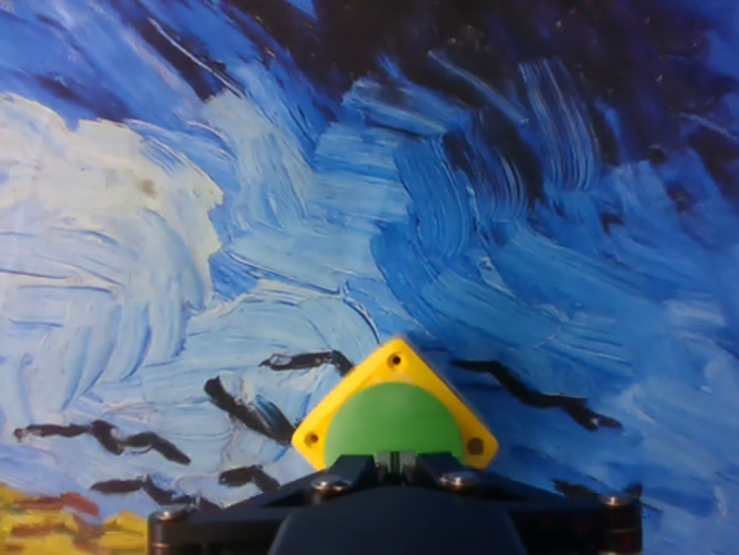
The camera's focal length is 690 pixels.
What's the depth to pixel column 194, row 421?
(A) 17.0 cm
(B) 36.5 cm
B
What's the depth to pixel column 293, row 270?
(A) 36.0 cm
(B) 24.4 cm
A
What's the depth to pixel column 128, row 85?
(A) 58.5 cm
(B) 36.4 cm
B
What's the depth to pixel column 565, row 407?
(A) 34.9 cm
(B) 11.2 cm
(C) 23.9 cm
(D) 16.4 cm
A
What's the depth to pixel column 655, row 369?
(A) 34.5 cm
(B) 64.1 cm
A
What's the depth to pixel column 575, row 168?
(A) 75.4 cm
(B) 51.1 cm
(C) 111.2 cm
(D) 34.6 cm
D
